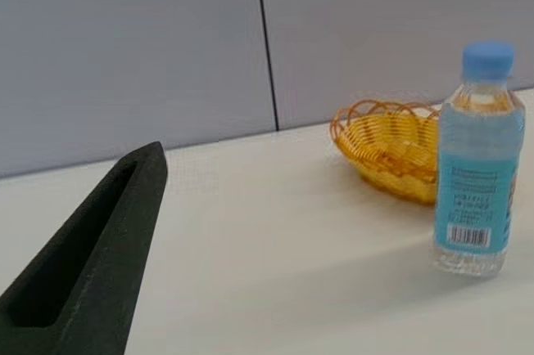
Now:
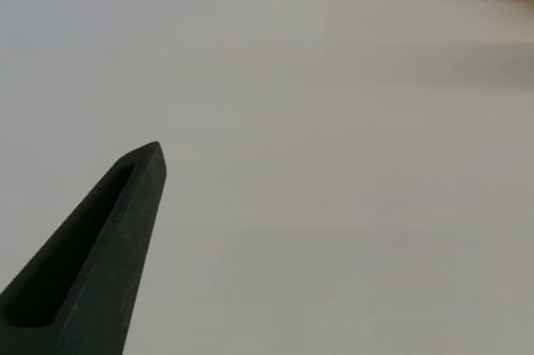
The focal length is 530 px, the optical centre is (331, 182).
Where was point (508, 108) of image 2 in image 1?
[373, 340]
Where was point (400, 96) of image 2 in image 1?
[277, 348]
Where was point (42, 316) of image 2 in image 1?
on the gripper
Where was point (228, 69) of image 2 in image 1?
hidden
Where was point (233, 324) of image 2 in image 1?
out of view
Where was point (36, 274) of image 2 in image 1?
on the gripper
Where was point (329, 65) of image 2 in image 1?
[207, 321]
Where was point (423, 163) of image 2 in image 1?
out of view
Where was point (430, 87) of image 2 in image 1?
[303, 329]
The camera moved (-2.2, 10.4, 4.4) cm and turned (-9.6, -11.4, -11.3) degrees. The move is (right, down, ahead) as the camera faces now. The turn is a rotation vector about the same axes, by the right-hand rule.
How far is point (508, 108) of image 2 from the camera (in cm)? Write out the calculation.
Same point in image 1: (373, 340)
Lens distortion: small
With the camera's turn undone = (373, 340) rotated by (9.6, 11.4, 11.3) degrees = (455, 266)
Parallax in y = 266 − 108 = 158 px
Pixels from centre = 266 − 182 = 84 px
Depth = (focal length × move down − pixels from centre × move ahead) / parallax = (530 × 10.4 − 84 × 4.4) / 158 = (5512 − 369.6) / 158 = 5142.4 / 158 = 32.5 cm
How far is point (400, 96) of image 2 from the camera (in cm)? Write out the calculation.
Same point in image 1: (277, 348)
Lens distortion: small
With the camera's turn undone = (277, 348) rotated by (9.6, 11.4, 11.3) degrees = (361, 251)
Parallax in y = 251 − 96 = 155 px
Pixels from centre = 251 − 182 = 69 px
Depth = (focal length × move down − pixels from centre × move ahead) / parallax = (530 × 10.4 − 69 × 4.4) / 155 = (5512 − 303.6) / 155 = 5208.4 / 155 = 33.6 cm
